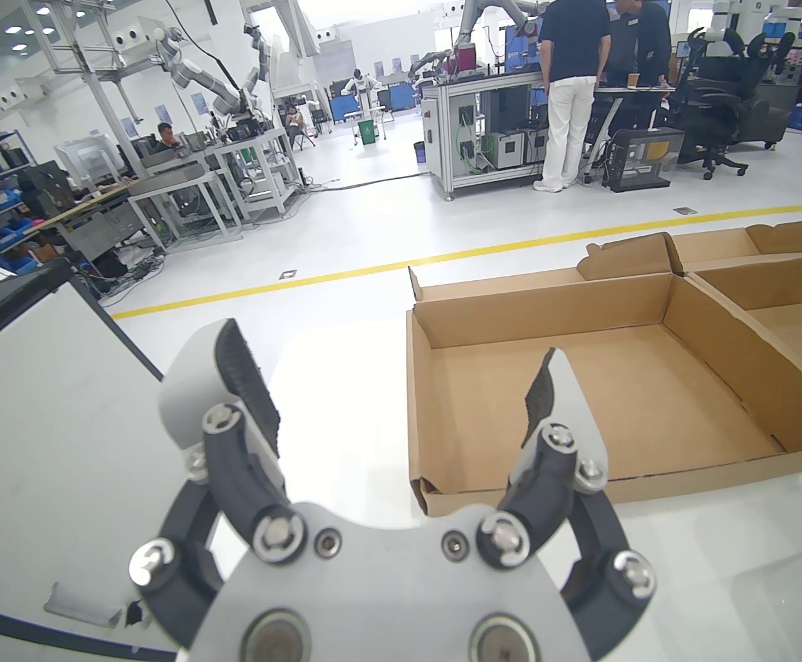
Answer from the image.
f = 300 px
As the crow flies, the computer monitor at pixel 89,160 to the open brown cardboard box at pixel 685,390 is 479.8 centimetres.
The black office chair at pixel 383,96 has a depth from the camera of 548.6 centimetres.
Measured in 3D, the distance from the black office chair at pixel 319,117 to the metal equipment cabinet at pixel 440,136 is 446.9 centimetres.
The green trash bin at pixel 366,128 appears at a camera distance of 543.3 centimetres.
